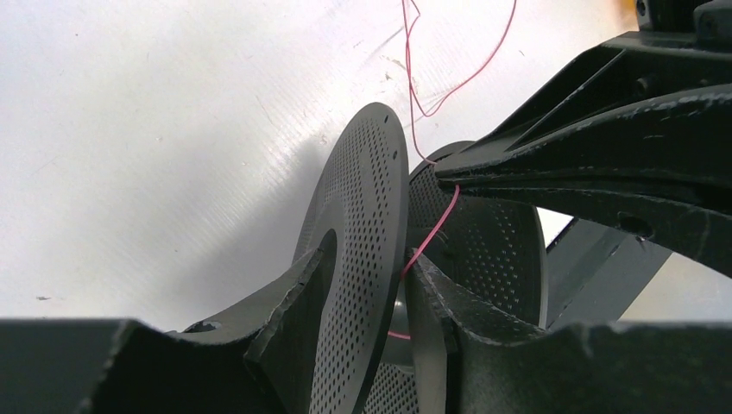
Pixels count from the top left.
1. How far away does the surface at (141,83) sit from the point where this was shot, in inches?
About 10.5 inches.
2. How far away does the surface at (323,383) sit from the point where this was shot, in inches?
About 5.5 inches.
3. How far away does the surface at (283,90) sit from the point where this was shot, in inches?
About 11.7 inches.
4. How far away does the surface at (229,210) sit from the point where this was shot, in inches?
About 11.4 inches.
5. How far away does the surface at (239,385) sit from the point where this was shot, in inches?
About 2.1 inches.
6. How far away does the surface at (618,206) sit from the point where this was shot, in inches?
About 4.2 inches.
